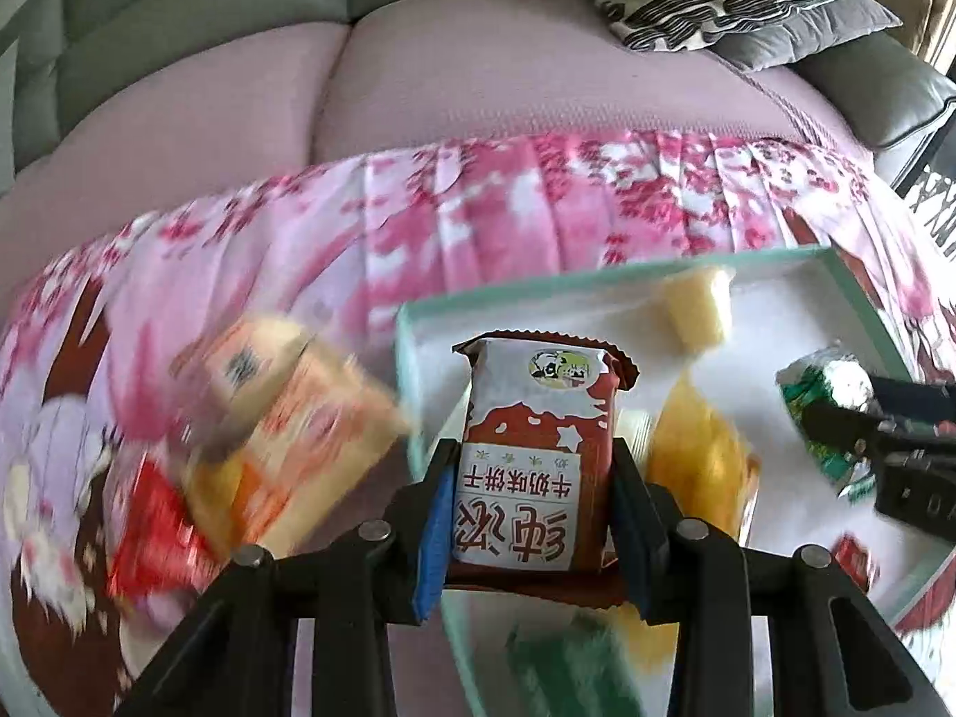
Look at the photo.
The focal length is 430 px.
- true width of the brown-and-white biscuit packet at pixel (540, 455) (metres): 0.04
- the pink flowered cloth at pixel (495, 213) or the blurred orange box at pixel (287, 413) in front: blurred orange box
- more distant: the brown-and-white biscuit packet at pixel (540, 455) or the mint-rimmed white tray at pixel (599, 280): mint-rimmed white tray
